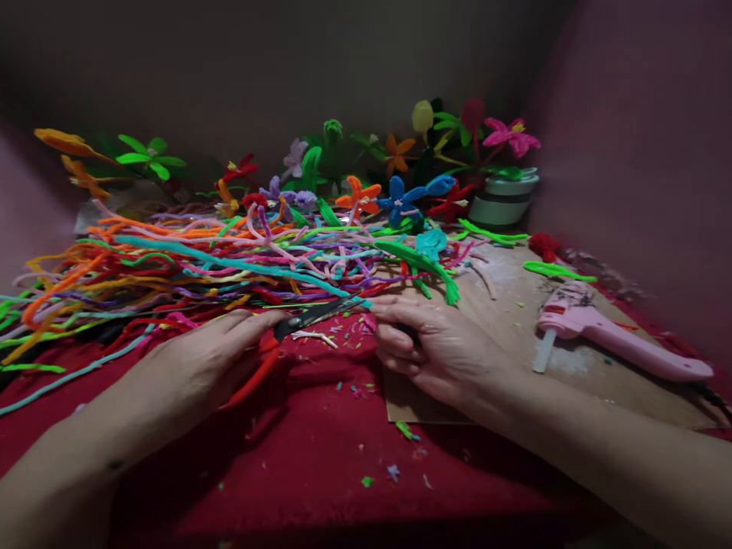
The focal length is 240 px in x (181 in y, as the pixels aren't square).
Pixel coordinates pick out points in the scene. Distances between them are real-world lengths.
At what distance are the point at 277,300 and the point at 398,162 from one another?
1.207 ft

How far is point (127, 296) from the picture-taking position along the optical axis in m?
0.26

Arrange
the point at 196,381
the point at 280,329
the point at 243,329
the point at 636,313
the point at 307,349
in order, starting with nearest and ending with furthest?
the point at 196,381 → the point at 243,329 → the point at 280,329 → the point at 307,349 → the point at 636,313

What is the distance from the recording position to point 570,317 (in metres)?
0.25

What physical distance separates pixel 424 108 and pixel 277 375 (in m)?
0.47

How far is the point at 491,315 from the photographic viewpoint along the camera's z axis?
0.917ft

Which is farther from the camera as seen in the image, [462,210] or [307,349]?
[462,210]

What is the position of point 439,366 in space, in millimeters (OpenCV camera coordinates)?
(47, 80, 166)

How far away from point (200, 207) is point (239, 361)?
1.454 feet

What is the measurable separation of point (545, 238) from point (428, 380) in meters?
0.33

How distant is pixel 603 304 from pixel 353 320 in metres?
0.27

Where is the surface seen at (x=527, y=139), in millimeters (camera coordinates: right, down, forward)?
(210, -237, 349)

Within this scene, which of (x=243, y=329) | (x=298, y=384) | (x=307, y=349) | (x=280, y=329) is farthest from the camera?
(x=307, y=349)

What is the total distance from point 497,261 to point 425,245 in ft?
0.36

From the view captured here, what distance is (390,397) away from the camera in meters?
0.21

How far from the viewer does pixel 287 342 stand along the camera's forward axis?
0.821 feet

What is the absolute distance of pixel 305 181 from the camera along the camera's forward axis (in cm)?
36.7

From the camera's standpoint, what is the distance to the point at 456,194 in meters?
0.39

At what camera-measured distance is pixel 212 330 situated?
0.16m

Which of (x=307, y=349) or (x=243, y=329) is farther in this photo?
(x=307, y=349)

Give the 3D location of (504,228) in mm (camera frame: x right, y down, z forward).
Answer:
(234, -104, 447)

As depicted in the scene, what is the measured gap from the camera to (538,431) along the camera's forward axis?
150 millimetres

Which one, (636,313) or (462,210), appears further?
(462,210)
